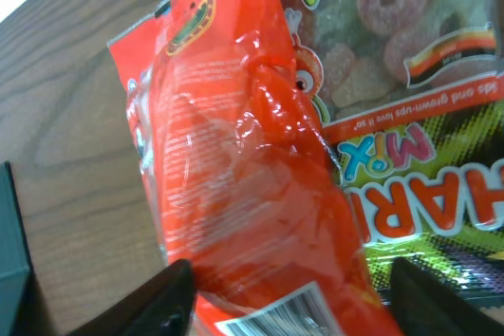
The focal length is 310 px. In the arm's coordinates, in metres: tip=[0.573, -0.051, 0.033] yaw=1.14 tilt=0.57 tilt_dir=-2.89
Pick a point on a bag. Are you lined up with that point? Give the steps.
Bag: at (250, 205)
Spot straight below the gripper: (286, 282)
Gap right in the image ~ -0.008 m
Gap up in the image ~ 0.025 m
Image right, in the arm's axes = (cos(yaw), sin(yaw)) = (cos(1.14), sin(1.14)) = (0.418, 0.909)
Image up, in the arm's axes = (-sin(yaw), cos(yaw)) = (-0.909, 0.418)
Move = gap right * image right + gap up * image up = -0.008 * (0.418, 0.909) + 0.025 * (-0.909, 0.418) = (-0.026, 0.003) m
Goal = tip + move = (0.573, -0.051) + (-0.026, 0.003) = (0.547, -0.048) m
Length of the move = sqrt((-0.026)**2 + 0.003**2) = 0.026 m
Lined up (within 0.02 m)? 0.026 >= 0.02, so no
